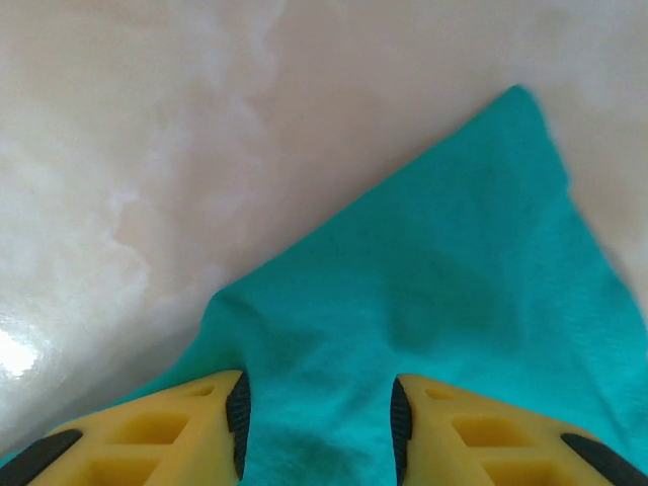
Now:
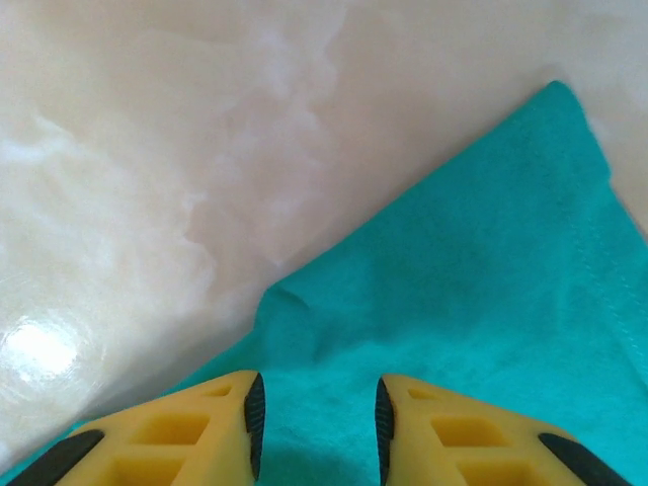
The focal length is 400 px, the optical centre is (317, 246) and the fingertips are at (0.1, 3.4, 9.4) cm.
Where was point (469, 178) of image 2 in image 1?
[427, 183]
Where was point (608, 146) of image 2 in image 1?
[564, 152]
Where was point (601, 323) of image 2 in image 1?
[563, 335]
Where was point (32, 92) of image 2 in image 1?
out of view
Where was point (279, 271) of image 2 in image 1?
[221, 277]
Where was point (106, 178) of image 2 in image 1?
[23, 176]
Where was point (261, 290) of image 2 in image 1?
[205, 296]
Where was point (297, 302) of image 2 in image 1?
[243, 309]
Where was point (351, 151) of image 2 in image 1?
[296, 149]
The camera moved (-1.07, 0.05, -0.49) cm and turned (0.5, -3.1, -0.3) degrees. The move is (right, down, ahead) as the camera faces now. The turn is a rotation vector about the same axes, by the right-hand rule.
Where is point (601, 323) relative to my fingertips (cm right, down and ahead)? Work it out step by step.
In image 1: (563, 335)
Lens distortion: too large to triangulate
Depth by eye ≈ 11.1 cm
Right of the camera = (x - centre x) × depth / focal length = (601 - 317) × 11.1 / 400 = 7.9 cm
Down from the camera = (y - centre y) × depth / focal length = (323 - 246) × 11.1 / 400 = 2.1 cm
From the fingertips = (right, down, depth) - fingertips = (7.9, 2.1, 11.1) - (0.1, 3.4, 9.4) = (7.8, -1.3, 1.7) cm
If I closed now, would that point be between the fingertips? no
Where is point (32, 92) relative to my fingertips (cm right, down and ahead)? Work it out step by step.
In image 1: out of view, so can't triangulate
Depth by eye ≈ 9.1 cm
Right of the camera = (x - centre x) × depth / focal length = (32 - 317) × 9.1 / 400 = -6.5 cm
Down from the camera = (y - centre y) × depth / focal length = (92 - 246) × 9.1 / 400 = -3.5 cm
From the fingertips = (right, down, depth) - fingertips = (-6.5, -3.5, 9.1) - (0.1, 3.4, 9.4) = (-6.6, -6.9, -0.3) cm
If I closed now, would that point be between the fingertips? no
